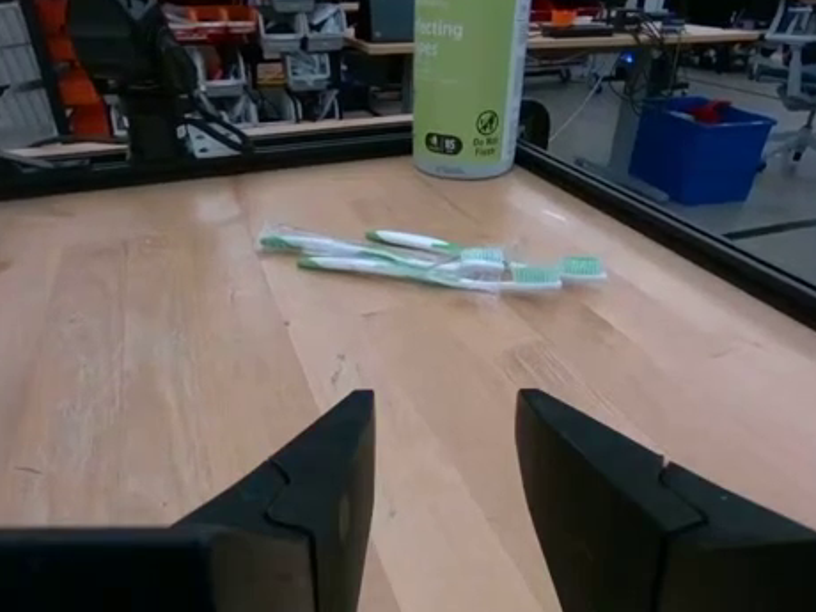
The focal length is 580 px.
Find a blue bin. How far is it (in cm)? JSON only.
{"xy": [696, 160], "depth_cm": 250.0}
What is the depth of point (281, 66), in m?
1.964
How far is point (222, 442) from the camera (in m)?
0.268
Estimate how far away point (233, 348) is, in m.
0.332
